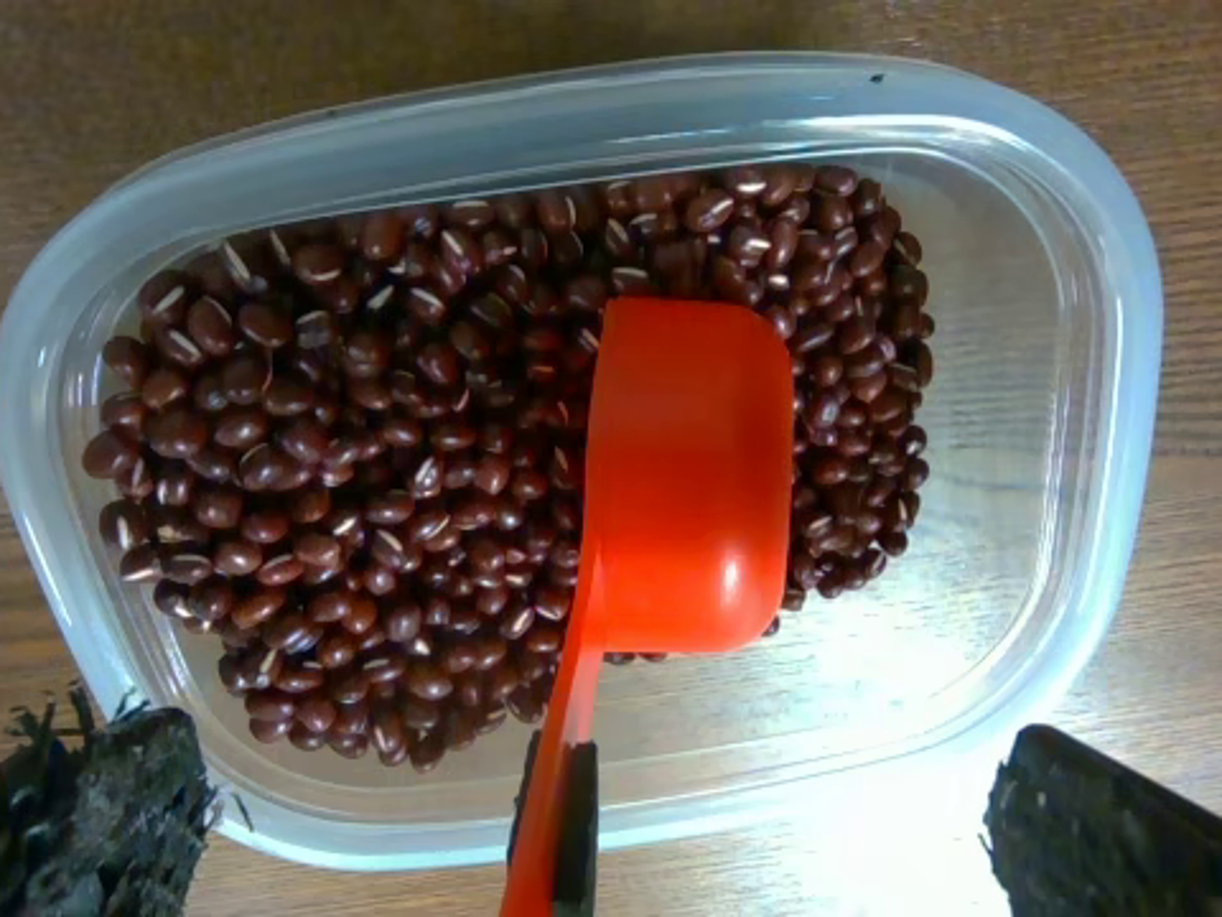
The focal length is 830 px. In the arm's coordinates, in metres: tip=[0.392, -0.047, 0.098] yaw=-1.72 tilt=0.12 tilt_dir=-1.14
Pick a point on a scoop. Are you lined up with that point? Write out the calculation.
Scoop: at (688, 449)
Going straight down, the gripper lands at: (584, 564)
Gap right in the image ≈ 0.013 m
Gap up in the image ≈ 0.025 m
Image right, in the arm's axes = (cos(yaw), sin(yaw)) = (cos(-1.72), sin(-1.72)) = (-0.149, -0.989)
Image up, in the arm's axes = (-sin(yaw), cos(yaw)) = (0.989, -0.149)
Move = gap right × image right + gap up × image up = 0.013 × (-0.149, -0.989) + 0.025 × (0.989, -0.149) = (0.023, -0.017) m
New position = tip + move = (0.392, -0.047) + (0.023, -0.017) = (0.415, -0.064) m
Length of the move = √(0.023² + (-0.017)²) = 0.029 m
Lined up (within 0.02 m)? 0.029 ≥ 0.02, so no
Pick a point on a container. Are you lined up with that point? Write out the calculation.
Container: at (887, 696)
Going straight down, the gripper lands at: (584, 564)
Gap right in the image ≈ 0.088 m
Gap up in the image ≈ -0.078 m
Image right, in the arm's axes = (cos(yaw), sin(yaw)) = (cos(-1.72), sin(-1.72)) = (-0.149, -0.989)
Image up, in the arm's axes = (-sin(yaw), cos(yaw)) = (0.989, -0.149)
Move = gap right × image right + gap up × image up = 0.088 × (-0.149, -0.989) + (-0.078) × (0.989, -0.149) = (-0.090, -0.075) m
New position = tip + move = (0.392, -0.047) + (-0.090, -0.075) = (0.302, -0.122) m
Length of the move = √((-0.090)² + (-0.075)²) = 0.117 m
Lined up (within 0.02 m)? 0.117 ≥ 0.02, so no
